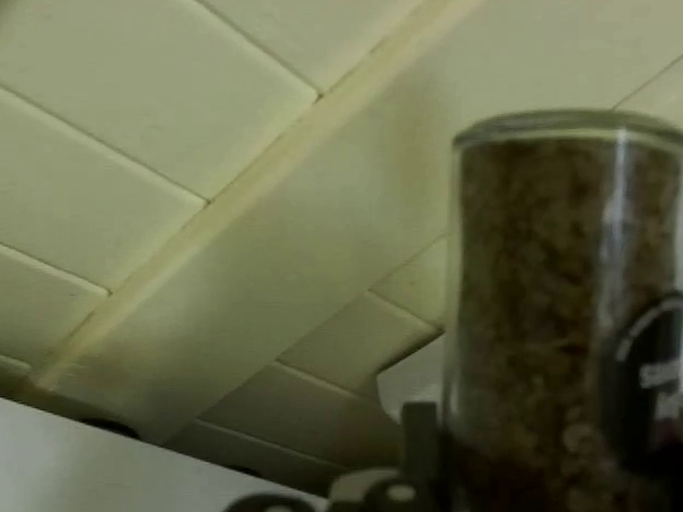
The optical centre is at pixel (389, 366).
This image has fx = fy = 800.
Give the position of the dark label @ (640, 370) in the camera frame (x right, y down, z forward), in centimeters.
(4.1, 0.1, 13.1)
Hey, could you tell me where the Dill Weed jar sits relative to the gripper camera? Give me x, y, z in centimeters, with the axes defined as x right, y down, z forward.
(2.8, -2.9, 12.5)
